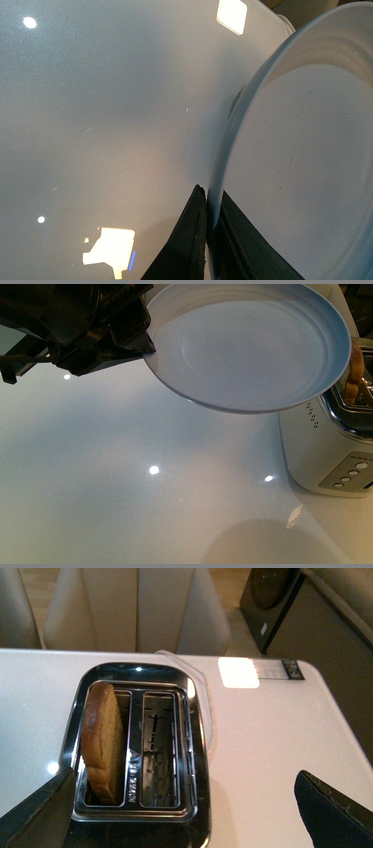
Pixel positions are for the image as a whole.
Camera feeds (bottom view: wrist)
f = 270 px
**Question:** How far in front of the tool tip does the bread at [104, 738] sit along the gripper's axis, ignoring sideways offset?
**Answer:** ~13.8 centimetres

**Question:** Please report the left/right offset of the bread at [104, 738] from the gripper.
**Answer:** left 6.5 centimetres

